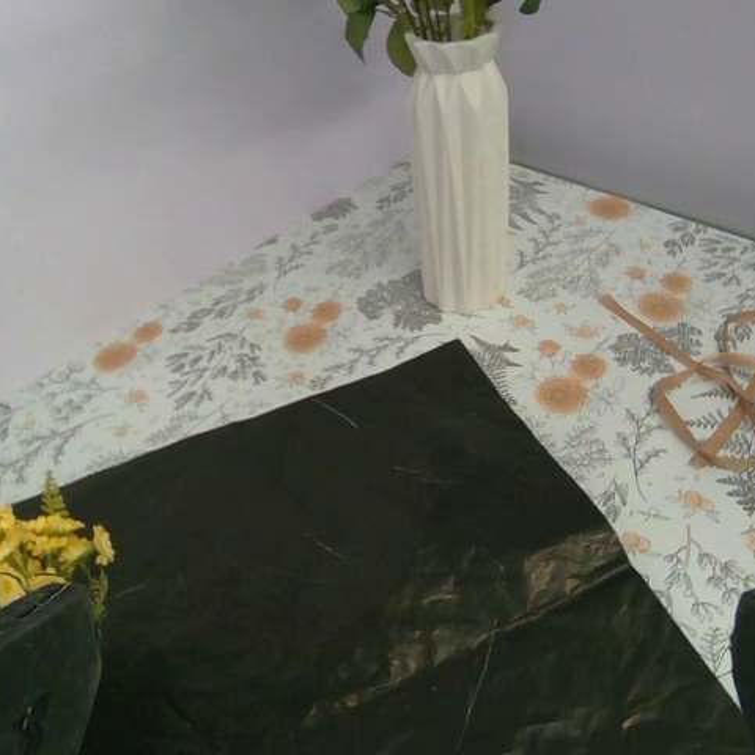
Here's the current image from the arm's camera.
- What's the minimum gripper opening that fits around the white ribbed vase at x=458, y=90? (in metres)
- 0.076 metres
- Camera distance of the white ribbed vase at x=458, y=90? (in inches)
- 19.5 inches
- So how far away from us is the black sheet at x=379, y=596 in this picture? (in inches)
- 17.1 inches
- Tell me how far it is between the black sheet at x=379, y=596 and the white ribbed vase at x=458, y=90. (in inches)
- 14.2 inches
